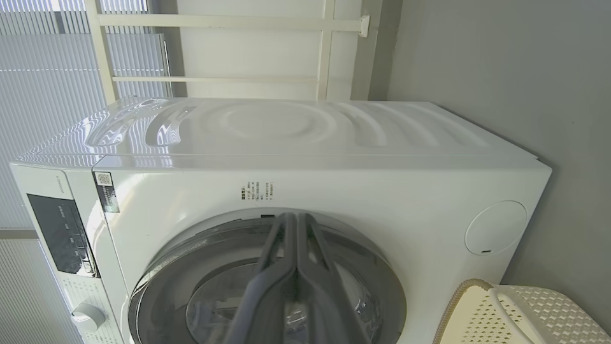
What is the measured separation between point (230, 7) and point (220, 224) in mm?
899

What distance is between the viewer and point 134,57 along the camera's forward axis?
1.060m

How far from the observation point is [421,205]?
480mm

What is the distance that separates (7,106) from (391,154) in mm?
1477

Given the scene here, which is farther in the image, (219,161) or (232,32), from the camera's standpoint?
(232,32)

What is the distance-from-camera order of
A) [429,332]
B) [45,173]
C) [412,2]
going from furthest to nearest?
[412,2] > [429,332] > [45,173]

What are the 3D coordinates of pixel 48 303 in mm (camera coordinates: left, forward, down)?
(1391, 1575, 713)

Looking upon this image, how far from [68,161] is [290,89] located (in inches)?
33.33

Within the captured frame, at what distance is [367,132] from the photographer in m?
0.557

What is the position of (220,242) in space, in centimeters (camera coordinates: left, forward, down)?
(11.7, 42.3, 9.6)

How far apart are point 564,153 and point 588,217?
0.325 ft

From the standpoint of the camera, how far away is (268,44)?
1083 millimetres

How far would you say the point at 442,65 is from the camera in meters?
0.811

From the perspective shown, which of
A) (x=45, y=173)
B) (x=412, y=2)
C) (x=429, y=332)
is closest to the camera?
(x=45, y=173)

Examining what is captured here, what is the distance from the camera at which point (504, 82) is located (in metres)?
0.609

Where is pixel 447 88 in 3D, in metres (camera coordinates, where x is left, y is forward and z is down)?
(-0.349, 0.787, -0.205)

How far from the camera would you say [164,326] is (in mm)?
497

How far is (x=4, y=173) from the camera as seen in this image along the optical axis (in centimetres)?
124.2

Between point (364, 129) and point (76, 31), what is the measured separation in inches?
44.85

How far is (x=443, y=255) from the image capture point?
53.3 cm

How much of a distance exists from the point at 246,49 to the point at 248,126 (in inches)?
24.83

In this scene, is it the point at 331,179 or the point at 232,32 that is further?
the point at 232,32

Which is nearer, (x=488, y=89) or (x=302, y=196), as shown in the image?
(x=302, y=196)
